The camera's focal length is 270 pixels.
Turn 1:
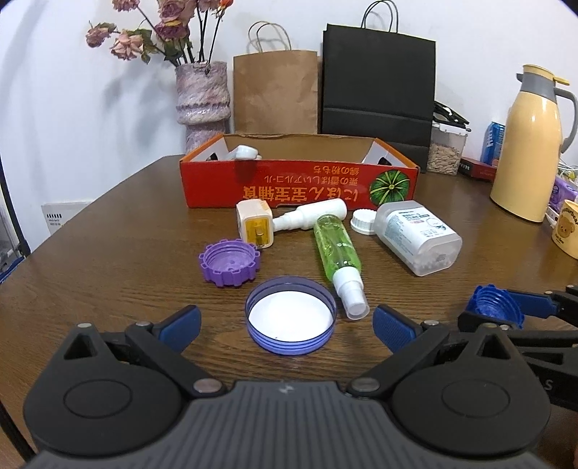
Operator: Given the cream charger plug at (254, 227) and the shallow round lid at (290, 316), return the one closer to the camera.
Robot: the shallow round lid
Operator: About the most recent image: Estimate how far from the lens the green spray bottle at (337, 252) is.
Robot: 8.9 inches
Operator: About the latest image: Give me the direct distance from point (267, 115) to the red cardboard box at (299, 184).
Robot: 12.6 inches
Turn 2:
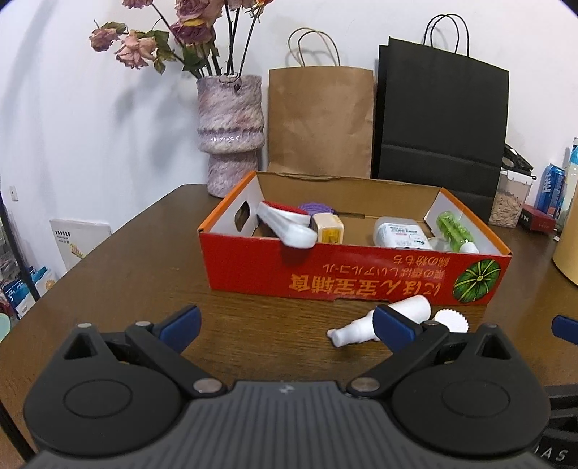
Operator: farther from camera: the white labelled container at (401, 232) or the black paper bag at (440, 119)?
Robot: the black paper bag
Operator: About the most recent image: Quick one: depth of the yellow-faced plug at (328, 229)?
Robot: 12.6 inches
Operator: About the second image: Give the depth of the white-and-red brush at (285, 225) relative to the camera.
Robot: 8.3 inches
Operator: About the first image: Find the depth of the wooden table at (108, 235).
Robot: 12.0 inches
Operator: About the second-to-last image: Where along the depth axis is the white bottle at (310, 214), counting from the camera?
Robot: 11.9 inches
